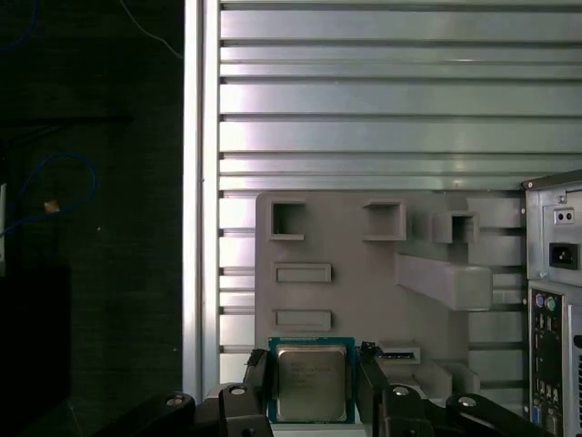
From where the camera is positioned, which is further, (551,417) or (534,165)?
(534,165)

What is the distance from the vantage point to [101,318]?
3.943 feet

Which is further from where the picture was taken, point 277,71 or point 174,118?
point 174,118

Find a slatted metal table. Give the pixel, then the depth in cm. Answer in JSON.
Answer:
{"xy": [382, 101], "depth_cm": 37.9}

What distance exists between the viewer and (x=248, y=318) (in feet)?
1.220

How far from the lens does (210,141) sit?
0.376 metres

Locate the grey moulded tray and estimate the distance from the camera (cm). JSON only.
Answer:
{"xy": [364, 301], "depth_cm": 36.6}

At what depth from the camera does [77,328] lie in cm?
119.9

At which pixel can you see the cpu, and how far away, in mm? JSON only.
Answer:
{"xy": [311, 381], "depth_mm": 153}

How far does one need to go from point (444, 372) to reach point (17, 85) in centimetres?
152.4

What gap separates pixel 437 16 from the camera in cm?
38.0

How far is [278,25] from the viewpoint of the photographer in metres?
0.380

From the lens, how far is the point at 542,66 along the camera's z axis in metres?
0.380

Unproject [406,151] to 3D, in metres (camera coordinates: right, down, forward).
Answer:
(0.123, -0.075, 0.377)

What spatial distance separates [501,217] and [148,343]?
1.155 m

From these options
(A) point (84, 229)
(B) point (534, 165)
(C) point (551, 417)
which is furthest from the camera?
(A) point (84, 229)

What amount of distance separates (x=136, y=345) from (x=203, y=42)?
3.603 feet

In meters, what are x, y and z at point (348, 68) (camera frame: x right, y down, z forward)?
(0.062, -0.164, 0.380)

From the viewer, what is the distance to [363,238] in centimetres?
36.7

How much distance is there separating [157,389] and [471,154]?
3.983ft
